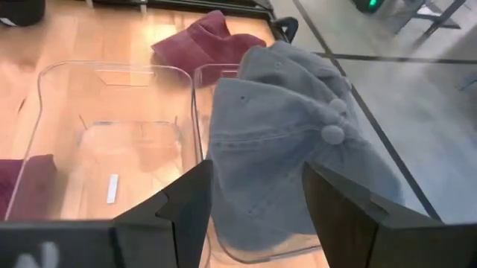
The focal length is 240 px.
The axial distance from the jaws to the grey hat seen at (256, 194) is 8.7 cm.
